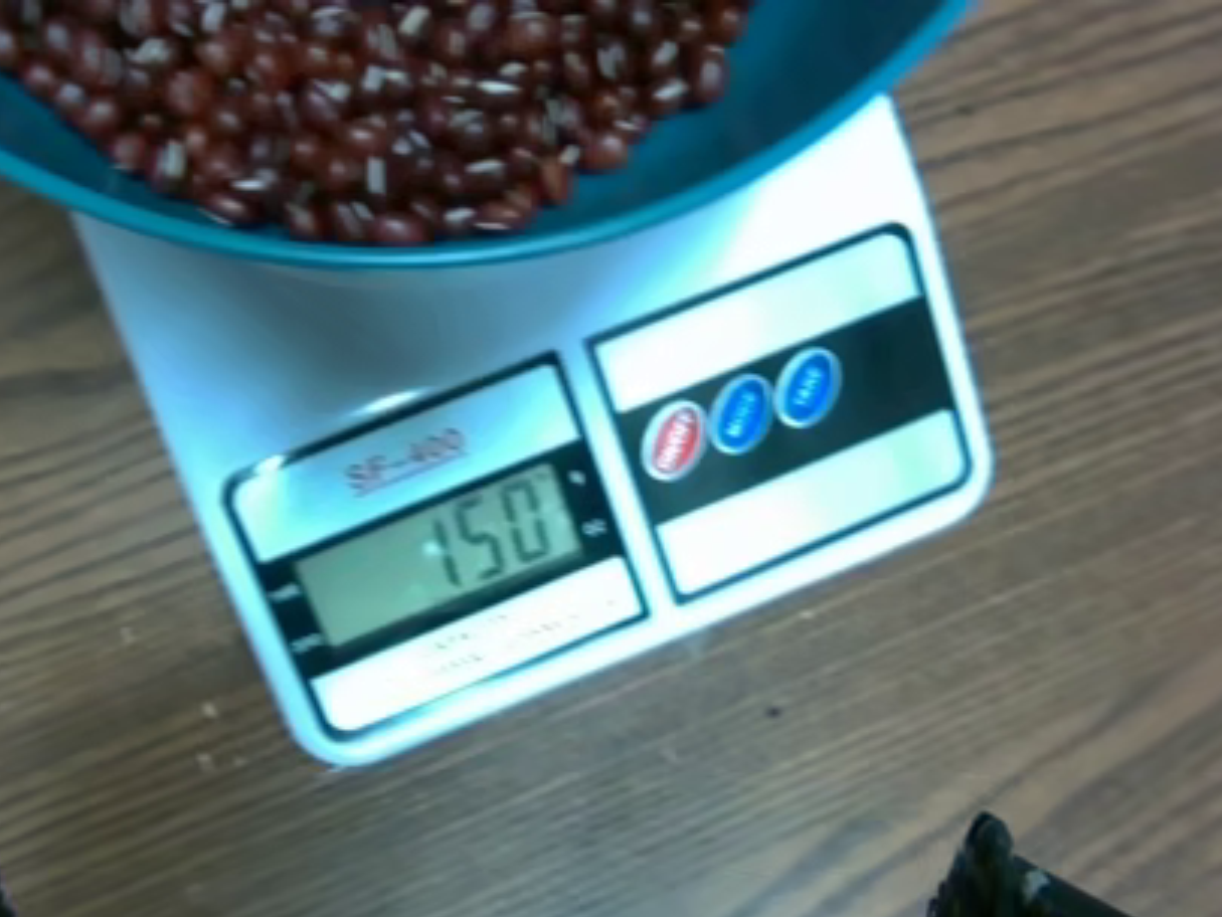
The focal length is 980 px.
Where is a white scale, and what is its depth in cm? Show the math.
Location: (526, 463)
Endpoints: (193, 505), (926, 218)
Apparent size = √((926 − 193)² + (505 − 218)²) = 787 px
True size ≈ 15.2 cm
Distance from the camera = focal length × true size / apparent size = 980 × 15.2 / 787 = 18.9 cm
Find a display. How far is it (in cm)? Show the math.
Location: (487, 538)
Endpoints: (312, 605), (565, 507)
Apparent size = √((565 − 312)² + (605 − 507)²) = 271 px
True size ≈ 5.2 cm
Distance from the camera = focal length × true size / apparent size = 980 × 5.2 / 271 = 18.8 cm
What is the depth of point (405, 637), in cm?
19.0
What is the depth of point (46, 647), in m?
0.199
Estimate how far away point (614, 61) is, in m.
0.151
